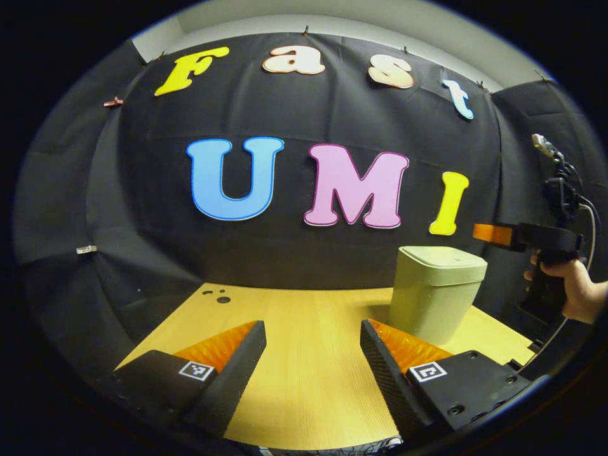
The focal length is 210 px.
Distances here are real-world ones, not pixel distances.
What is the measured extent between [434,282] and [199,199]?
73.9 centimetres

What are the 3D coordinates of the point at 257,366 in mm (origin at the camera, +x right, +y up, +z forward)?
(-110, -358, 356)

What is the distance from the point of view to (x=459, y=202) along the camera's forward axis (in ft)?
2.150

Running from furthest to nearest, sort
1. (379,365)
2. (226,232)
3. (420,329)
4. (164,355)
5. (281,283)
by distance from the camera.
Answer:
(281,283) → (226,232) → (420,329) → (379,365) → (164,355)

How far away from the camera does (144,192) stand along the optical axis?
613 millimetres

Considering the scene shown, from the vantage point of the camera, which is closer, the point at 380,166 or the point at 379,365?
the point at 379,365

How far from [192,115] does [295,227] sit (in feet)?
2.041

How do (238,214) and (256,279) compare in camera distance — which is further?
(256,279)

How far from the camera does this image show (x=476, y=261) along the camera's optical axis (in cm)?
32.8

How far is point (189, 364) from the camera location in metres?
0.065

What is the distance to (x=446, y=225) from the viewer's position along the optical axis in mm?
678

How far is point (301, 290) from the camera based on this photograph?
79.1 cm

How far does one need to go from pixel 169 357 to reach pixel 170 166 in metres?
0.758

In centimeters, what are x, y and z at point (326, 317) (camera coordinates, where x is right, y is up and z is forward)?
(7.2, -32.7, 59.2)

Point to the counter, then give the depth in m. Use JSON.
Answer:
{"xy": [309, 355], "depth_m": 0.410}

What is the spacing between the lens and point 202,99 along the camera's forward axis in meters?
0.545

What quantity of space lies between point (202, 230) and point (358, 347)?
664 millimetres

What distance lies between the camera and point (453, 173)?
628 mm
